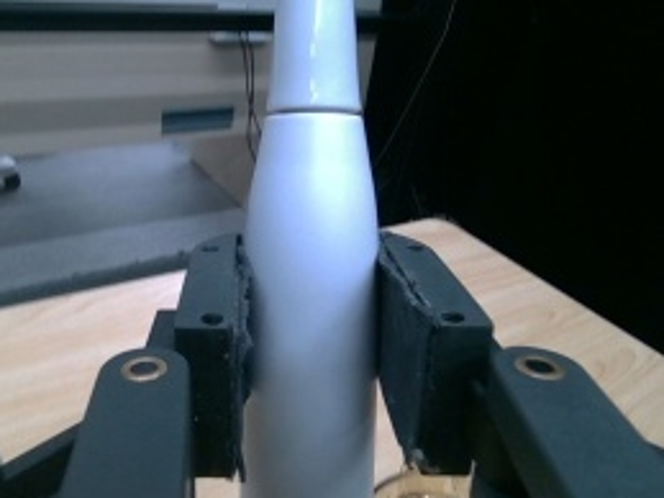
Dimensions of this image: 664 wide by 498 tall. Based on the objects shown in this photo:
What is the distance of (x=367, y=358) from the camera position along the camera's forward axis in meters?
0.095

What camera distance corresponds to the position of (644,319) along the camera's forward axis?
122.4 cm

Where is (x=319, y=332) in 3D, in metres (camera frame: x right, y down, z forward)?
(-0.002, 0.013, 0.089)

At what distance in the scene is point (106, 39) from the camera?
1.240 m

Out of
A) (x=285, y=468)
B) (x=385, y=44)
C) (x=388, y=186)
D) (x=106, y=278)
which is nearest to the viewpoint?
(x=285, y=468)

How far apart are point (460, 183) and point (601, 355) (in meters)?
1.206

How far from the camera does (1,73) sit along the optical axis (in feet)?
3.743

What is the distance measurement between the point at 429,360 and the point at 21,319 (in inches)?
15.76

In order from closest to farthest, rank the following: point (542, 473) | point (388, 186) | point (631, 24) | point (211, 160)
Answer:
point (542, 473)
point (631, 24)
point (388, 186)
point (211, 160)

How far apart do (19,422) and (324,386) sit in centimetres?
30.7

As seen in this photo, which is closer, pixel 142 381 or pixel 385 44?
pixel 142 381

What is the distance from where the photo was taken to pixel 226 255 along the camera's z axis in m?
0.091

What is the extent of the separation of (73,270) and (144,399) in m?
1.546

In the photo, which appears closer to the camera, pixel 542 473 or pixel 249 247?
pixel 542 473

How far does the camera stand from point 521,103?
1.424 m

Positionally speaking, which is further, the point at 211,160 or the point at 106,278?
the point at 211,160

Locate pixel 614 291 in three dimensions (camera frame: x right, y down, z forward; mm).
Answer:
(588, 90, 1273)

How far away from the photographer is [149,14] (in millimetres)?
976

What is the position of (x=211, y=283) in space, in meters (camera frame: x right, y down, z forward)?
(-0.018, 0.005, 0.082)

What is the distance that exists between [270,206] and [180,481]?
0.162ft

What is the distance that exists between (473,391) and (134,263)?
1.570 m

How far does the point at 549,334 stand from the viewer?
20.02 inches

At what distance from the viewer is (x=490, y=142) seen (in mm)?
1534
